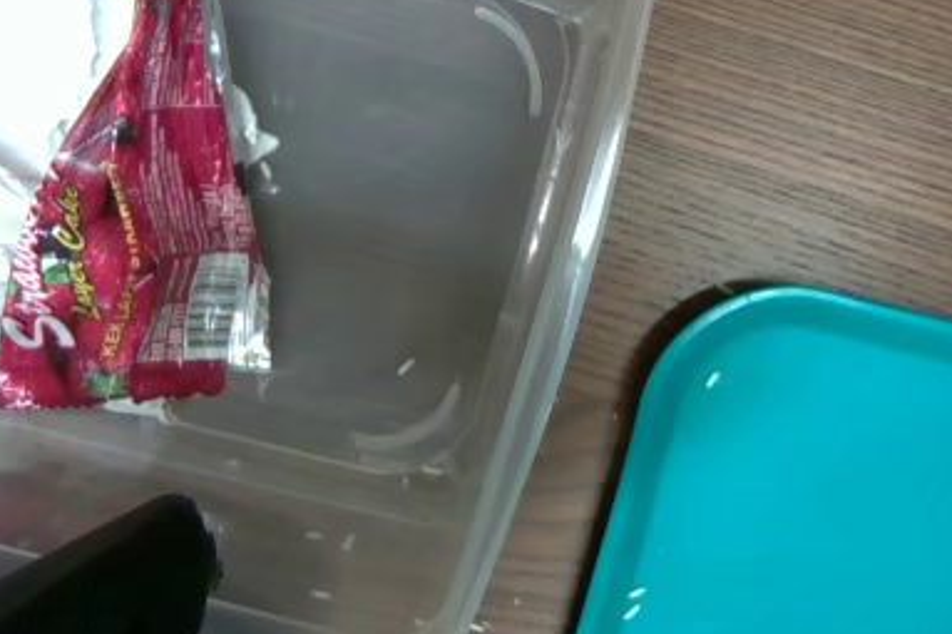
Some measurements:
From the end effector fingertips to the red wrapper at x=137, y=279 it is 182 mm.
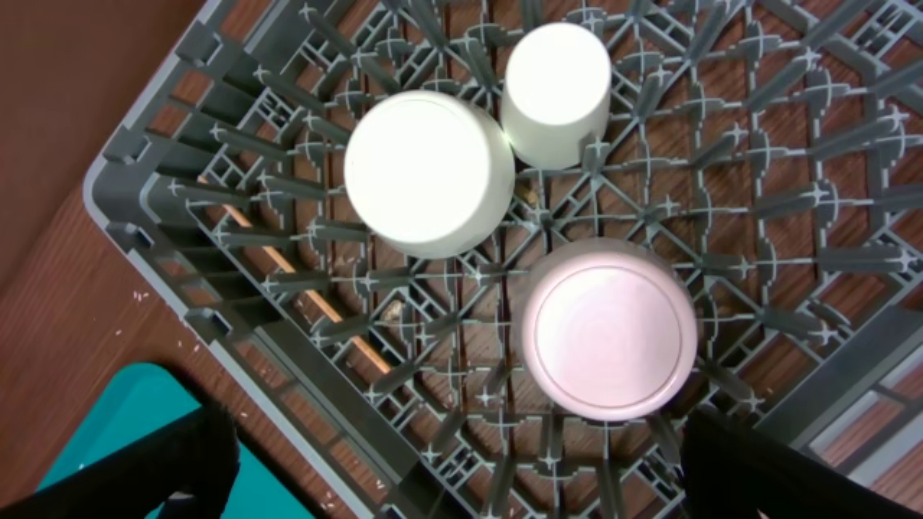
From the end effector fingertips to the cup at x=430, y=166 it is 221 mm.
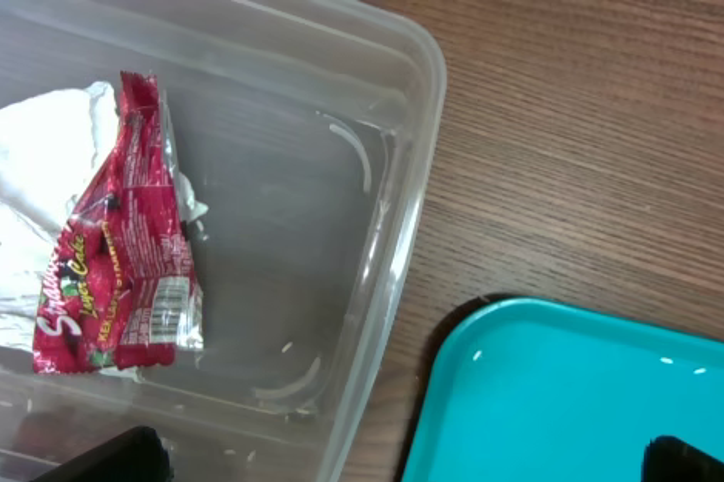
From the end effector fingertips to the red wrapper at x=120, y=291 it is 182 mm.
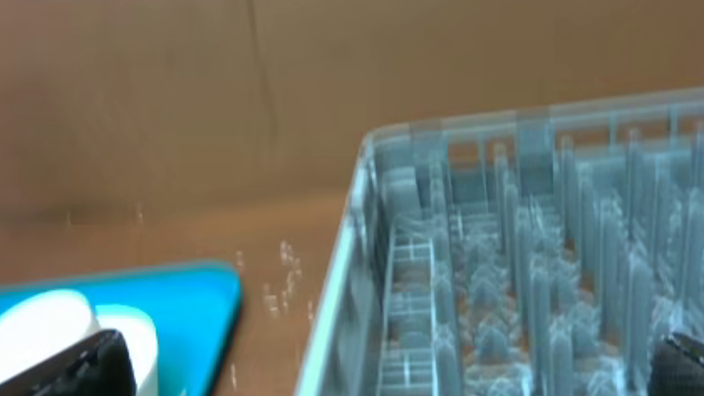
From the end effector fingertips to the teal tray at x=186, y=292 it is 434 mm.
